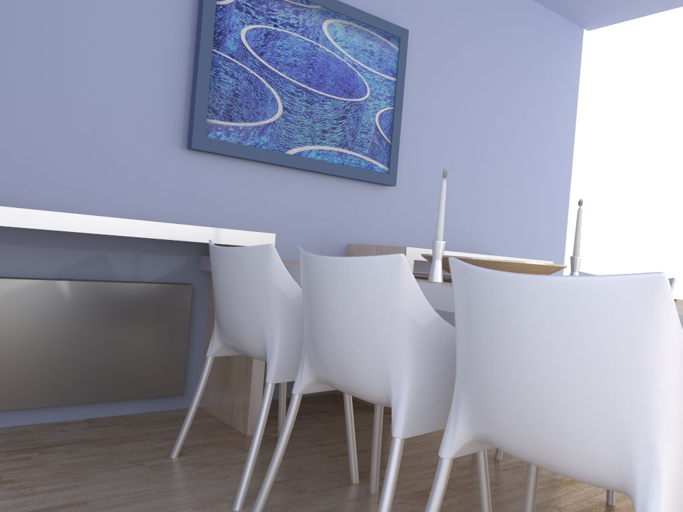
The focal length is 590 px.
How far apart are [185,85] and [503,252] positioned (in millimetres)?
2496

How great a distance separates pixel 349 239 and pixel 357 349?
1886 mm

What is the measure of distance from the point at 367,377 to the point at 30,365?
4.95ft

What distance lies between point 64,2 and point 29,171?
0.69m

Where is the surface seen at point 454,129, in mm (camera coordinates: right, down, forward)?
(724, -814, 3789)

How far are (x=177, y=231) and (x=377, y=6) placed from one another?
192 centimetres

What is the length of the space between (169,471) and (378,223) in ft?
6.18

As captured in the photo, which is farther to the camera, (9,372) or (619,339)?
(9,372)

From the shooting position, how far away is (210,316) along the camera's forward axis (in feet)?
9.08

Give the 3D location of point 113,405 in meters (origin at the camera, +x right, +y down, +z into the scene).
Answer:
(-0.98, 0.65, 2.55)

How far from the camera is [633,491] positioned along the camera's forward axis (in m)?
0.95

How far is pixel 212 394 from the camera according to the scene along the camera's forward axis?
8.87 feet

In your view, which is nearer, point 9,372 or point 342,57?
point 9,372

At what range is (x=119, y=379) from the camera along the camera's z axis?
2.48m

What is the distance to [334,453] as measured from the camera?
2.31m

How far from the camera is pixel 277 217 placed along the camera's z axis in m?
3.01

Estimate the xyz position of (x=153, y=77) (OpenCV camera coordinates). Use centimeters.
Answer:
(-82, -78, 258)

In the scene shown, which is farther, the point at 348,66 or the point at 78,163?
the point at 348,66

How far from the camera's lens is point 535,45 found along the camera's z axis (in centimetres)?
427

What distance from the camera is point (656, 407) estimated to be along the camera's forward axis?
935 millimetres

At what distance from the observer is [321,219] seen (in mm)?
3181

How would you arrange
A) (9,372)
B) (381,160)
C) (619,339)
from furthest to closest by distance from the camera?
(381,160), (9,372), (619,339)

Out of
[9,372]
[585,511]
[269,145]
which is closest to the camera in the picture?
[585,511]
